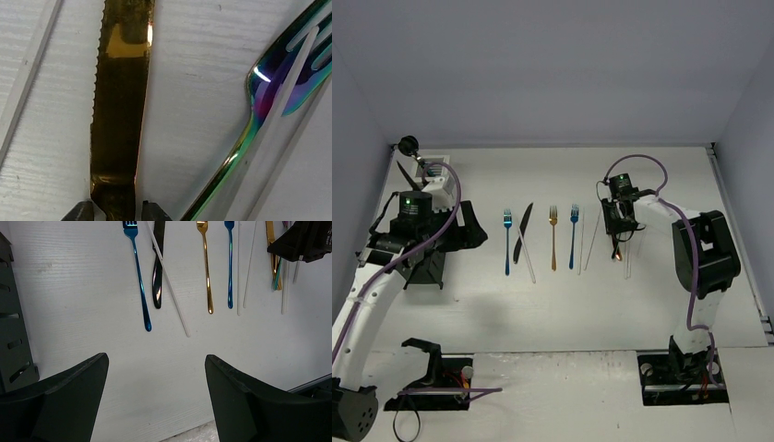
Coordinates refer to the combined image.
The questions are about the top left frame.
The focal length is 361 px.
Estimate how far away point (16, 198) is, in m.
0.149
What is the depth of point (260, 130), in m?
0.134
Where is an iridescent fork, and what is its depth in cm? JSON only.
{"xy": [268, 80], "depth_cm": 12.5}
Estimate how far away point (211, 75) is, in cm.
12.8
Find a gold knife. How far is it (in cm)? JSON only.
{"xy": [124, 78], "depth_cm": 12.6}
